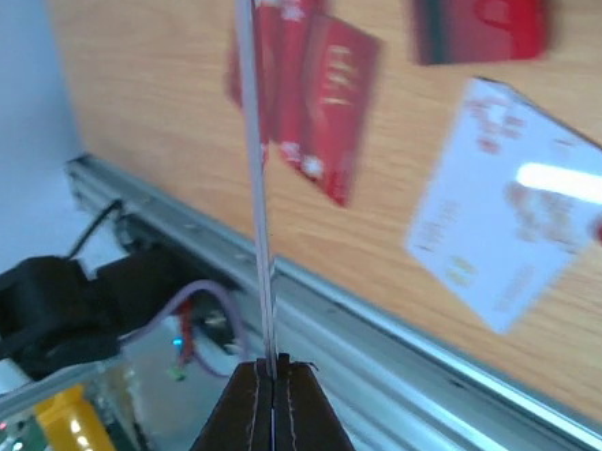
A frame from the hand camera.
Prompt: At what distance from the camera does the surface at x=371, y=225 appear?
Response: The surface at x=371, y=225 sits about 25.4 cm away.

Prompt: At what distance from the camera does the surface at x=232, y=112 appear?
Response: The surface at x=232, y=112 sits about 31.8 cm away.

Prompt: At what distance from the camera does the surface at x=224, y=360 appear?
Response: The surface at x=224, y=360 sits about 45.1 cm away.

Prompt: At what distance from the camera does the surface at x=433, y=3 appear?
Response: The surface at x=433, y=3 sits about 18.5 cm away.

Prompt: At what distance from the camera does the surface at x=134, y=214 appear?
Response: The surface at x=134, y=214 sits about 51.0 cm away.

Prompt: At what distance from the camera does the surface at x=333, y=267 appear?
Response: The surface at x=333, y=267 sits about 29.2 cm away.

